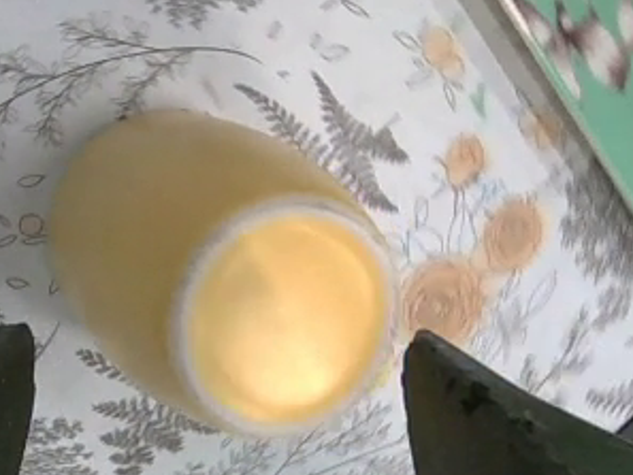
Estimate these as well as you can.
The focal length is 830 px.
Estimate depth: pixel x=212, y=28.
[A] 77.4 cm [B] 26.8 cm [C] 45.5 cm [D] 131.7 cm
B

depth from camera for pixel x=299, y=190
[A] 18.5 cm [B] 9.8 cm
A

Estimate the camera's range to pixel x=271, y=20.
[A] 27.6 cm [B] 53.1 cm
A

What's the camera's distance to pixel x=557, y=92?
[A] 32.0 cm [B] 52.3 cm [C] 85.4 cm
A

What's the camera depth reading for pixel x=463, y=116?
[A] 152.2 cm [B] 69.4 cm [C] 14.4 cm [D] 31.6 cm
D

